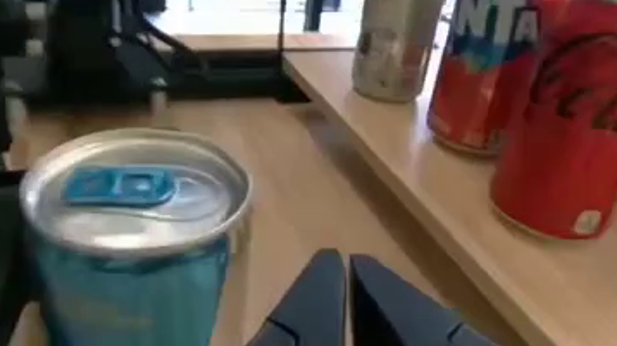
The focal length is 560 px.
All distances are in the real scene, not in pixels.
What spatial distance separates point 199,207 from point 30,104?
14.45 inches

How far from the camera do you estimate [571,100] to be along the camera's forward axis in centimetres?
25.3

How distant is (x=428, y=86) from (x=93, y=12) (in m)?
0.274

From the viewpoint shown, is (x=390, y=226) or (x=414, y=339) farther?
(x=390, y=226)

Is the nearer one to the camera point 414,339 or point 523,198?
point 414,339

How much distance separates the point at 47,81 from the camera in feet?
1.485

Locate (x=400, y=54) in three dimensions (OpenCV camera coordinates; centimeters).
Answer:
(6.7, -8.6, 40.5)

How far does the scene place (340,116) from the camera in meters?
0.407

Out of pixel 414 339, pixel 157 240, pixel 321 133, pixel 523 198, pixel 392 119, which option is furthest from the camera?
pixel 321 133

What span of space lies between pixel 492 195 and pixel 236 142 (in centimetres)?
21.4

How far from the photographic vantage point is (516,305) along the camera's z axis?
25.1 centimetres

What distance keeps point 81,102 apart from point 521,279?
1.213ft

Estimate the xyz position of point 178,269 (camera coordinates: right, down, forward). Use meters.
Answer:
(-0.033, 0.024, 0.140)

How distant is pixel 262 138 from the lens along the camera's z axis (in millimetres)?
461

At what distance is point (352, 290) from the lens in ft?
0.288

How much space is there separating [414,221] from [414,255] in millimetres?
37

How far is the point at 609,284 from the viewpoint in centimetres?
26.9

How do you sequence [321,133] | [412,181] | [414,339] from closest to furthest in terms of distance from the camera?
[414,339], [412,181], [321,133]

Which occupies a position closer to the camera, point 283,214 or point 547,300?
point 547,300

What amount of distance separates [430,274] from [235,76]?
0.280 meters

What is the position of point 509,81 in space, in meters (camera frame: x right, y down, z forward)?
(0.119, -0.054, 0.332)

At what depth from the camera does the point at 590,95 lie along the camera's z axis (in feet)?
0.811

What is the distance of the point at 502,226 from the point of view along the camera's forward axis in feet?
1.000
